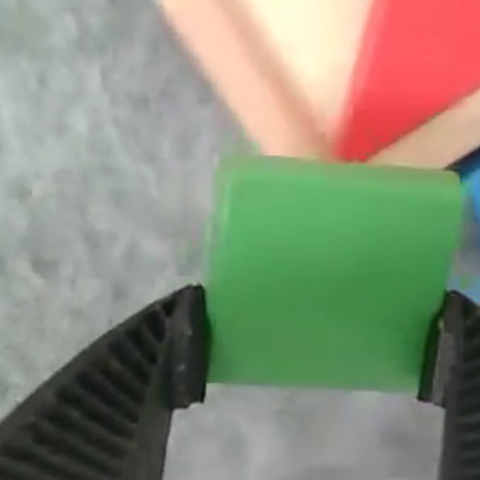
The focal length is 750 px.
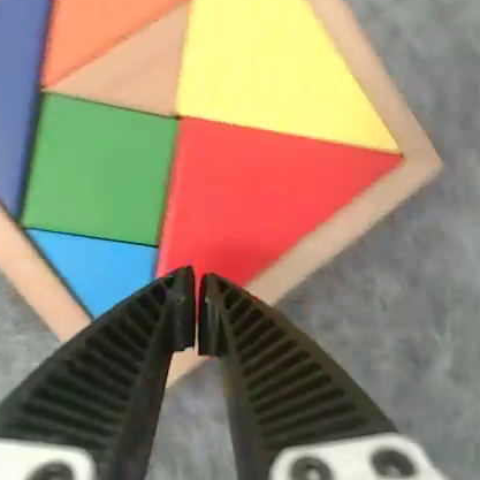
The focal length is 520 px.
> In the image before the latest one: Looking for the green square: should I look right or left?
right
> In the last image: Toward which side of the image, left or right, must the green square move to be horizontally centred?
right
